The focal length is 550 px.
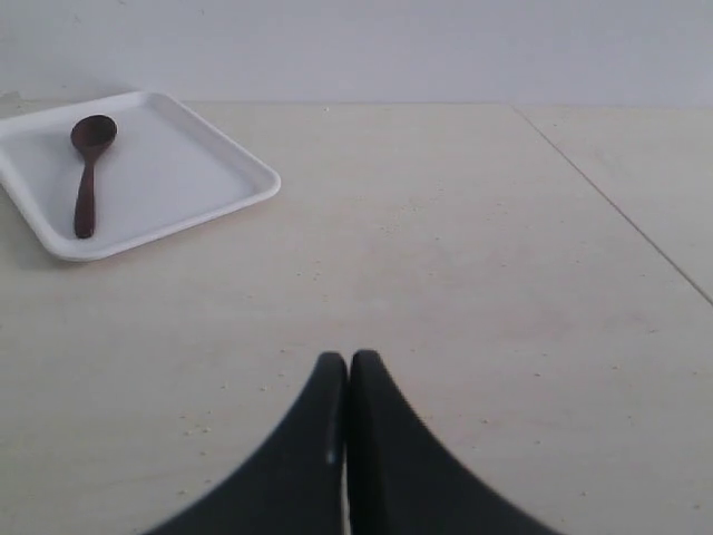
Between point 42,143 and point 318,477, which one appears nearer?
point 318,477

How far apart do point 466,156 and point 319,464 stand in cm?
54.1

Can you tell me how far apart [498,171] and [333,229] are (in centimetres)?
20.7

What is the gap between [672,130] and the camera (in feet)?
2.255

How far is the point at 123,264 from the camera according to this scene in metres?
0.403

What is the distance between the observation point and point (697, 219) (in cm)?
52.0

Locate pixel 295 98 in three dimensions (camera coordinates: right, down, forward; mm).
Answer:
(-70, -175, 663)

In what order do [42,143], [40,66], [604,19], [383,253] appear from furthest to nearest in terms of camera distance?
[604,19], [40,66], [42,143], [383,253]

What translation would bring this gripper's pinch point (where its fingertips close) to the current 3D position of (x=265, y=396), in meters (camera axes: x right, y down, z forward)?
(-0.051, 0.057, 0.199)

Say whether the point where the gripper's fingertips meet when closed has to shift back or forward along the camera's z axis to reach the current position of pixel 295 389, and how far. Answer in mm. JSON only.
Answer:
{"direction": "forward", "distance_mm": 204}

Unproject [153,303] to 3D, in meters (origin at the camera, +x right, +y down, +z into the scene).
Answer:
(-0.136, 0.040, 0.373)

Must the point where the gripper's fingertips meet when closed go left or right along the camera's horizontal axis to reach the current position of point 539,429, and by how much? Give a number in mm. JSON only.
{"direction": "right", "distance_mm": 107}

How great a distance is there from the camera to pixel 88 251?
16.03 inches

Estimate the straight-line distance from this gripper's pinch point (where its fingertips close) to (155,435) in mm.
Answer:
216

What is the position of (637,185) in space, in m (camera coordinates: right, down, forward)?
(0.289, -0.059, 0.564)

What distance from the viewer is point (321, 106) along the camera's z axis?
0.663 metres

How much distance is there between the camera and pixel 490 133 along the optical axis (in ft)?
2.099

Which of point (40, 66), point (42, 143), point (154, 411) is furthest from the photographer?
point (40, 66)

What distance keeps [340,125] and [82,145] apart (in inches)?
10.38

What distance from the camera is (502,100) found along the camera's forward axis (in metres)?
0.715

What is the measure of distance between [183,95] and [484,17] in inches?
14.12

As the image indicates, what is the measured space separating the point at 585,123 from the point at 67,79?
23.81 inches

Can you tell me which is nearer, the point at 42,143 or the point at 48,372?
the point at 48,372

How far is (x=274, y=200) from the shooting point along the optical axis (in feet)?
1.601

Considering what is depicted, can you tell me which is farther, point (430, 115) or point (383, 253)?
point (430, 115)

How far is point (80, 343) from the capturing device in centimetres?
34.1

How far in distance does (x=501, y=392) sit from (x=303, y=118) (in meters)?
0.406
